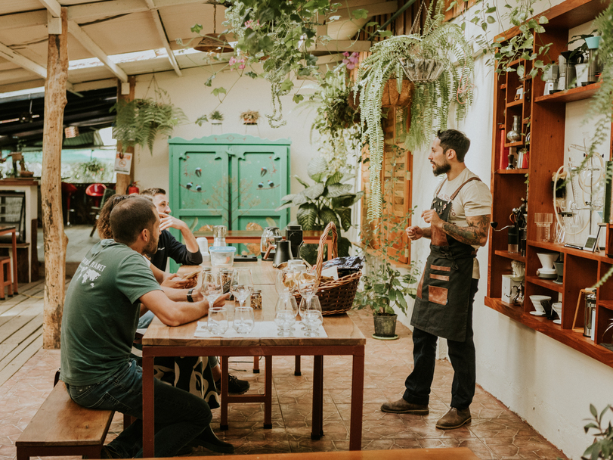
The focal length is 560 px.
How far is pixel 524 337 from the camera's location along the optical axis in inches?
134

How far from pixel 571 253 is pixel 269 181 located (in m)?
5.48

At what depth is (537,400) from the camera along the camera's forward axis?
3.25 meters

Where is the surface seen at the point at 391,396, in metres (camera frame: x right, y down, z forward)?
(0.57, 1.12, 3.78)

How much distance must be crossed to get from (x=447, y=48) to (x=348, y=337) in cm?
226

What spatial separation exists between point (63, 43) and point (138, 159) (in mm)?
3517

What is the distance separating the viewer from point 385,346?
500 cm

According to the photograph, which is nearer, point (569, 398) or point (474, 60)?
point (569, 398)

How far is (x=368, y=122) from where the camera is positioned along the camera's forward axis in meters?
3.51

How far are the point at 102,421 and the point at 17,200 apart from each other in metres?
6.59

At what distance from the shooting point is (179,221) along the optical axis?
371 cm

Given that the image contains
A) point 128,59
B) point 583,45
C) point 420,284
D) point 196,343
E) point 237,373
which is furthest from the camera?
point 128,59

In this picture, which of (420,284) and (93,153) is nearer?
(420,284)

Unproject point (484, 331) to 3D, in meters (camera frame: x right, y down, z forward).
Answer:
(1.24, 0.71, 3.94)

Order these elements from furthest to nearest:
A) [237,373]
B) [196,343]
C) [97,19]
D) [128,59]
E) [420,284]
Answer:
[128,59], [97,19], [237,373], [420,284], [196,343]

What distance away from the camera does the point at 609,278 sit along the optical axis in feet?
8.42

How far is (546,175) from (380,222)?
245 centimetres

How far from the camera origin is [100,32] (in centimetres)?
584

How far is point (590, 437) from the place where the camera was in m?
2.74

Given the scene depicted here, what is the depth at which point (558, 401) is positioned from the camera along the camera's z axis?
9.92 ft

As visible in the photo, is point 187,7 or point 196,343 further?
point 187,7

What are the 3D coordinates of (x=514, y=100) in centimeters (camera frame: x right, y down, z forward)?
(128, -80, 347)

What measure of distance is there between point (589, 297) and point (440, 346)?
2067 millimetres
